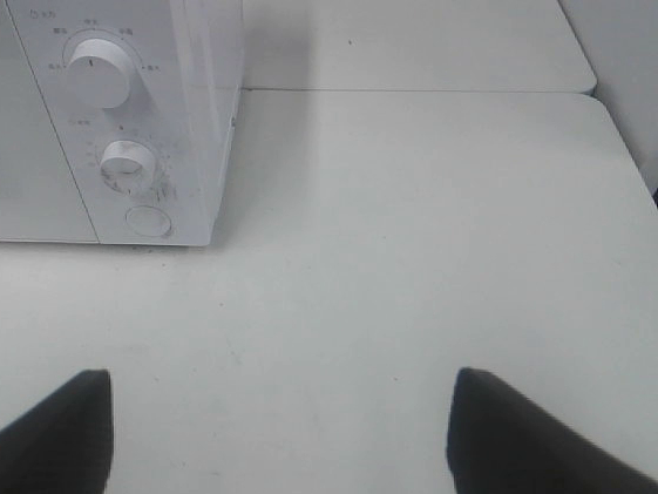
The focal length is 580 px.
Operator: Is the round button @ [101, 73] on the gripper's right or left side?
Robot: left
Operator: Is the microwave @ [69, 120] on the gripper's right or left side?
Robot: left
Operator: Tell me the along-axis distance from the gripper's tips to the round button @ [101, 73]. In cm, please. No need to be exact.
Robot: 26 cm
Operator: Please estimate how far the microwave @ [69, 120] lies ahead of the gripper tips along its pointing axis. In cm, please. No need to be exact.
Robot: 30 cm
